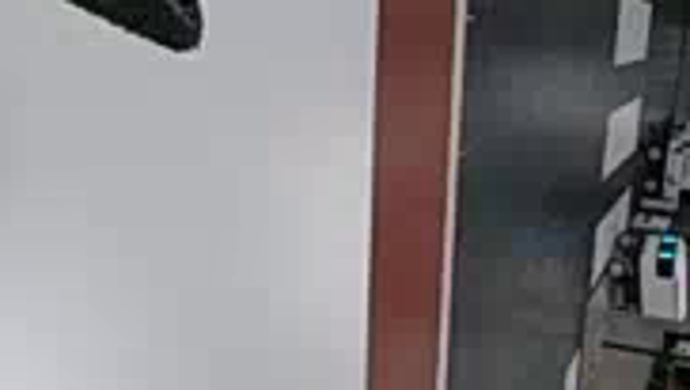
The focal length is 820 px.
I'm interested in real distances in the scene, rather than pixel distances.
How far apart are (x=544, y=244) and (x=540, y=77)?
1.090 meters

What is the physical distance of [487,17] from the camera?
3573mm

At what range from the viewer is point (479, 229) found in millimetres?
3812

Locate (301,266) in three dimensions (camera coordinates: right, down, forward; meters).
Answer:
(-0.026, 0.046, 0.539)

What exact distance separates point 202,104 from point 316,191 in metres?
0.123

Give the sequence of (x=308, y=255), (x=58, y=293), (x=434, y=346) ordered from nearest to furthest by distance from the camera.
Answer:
(x=58, y=293) < (x=308, y=255) < (x=434, y=346)

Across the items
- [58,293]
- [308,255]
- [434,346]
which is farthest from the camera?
[434,346]

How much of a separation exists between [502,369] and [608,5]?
3.037m

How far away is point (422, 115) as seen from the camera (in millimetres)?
3089

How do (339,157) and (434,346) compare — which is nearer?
(339,157)

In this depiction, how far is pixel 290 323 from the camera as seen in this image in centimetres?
53.6

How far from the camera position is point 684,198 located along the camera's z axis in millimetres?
9052

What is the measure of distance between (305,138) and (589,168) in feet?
19.024

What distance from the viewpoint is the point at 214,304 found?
46.9 cm

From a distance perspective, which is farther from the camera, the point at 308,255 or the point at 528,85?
the point at 528,85

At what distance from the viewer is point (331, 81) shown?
0.550 m

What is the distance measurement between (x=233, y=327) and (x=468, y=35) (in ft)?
10.047

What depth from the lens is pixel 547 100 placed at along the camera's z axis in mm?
4682

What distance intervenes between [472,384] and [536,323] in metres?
1.276

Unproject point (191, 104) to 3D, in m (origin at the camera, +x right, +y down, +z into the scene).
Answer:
(-0.074, -0.045, 0.442)

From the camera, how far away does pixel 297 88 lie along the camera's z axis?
516 millimetres

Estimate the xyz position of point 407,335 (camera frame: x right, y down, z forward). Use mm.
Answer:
(247, 549, 3218)

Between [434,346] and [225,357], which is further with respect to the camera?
[434,346]
